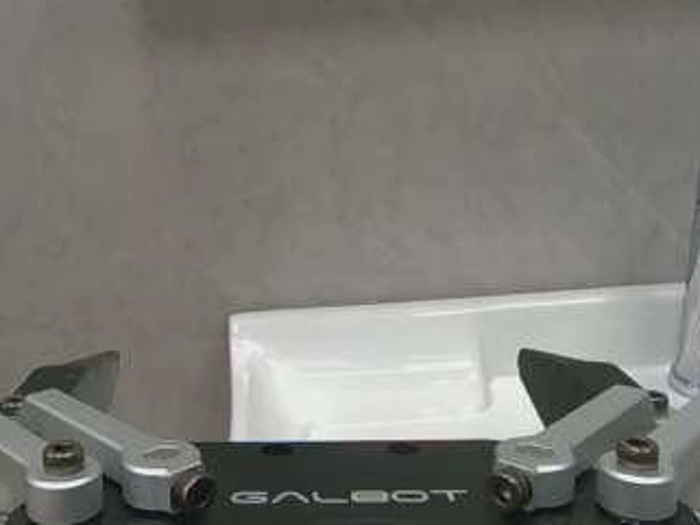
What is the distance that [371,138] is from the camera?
2.338 ft

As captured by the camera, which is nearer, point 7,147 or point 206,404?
point 7,147

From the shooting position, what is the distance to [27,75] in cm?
65.9

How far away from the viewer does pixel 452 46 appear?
0.696m

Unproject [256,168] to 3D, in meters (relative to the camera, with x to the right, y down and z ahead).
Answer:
(-0.079, -0.079, 0.708)

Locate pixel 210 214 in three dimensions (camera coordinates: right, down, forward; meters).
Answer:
(-0.118, -0.041, 0.716)

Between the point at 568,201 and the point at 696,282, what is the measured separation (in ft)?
0.391

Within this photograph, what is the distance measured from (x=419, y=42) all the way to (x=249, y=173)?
0.579 ft

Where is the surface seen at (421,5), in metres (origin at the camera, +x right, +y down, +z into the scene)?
(0.058, -0.208, 0.682)

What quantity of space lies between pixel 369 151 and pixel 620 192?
22.3cm

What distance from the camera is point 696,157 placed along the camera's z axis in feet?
2.483

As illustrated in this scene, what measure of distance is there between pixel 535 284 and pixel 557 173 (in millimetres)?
101

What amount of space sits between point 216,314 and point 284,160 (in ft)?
0.489

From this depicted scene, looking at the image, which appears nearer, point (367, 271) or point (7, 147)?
point (7, 147)

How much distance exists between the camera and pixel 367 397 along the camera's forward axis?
0.717 meters

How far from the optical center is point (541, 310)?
0.760 meters

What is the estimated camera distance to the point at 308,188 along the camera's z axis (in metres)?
0.720

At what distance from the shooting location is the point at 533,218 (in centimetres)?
75.5

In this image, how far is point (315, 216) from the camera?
729mm
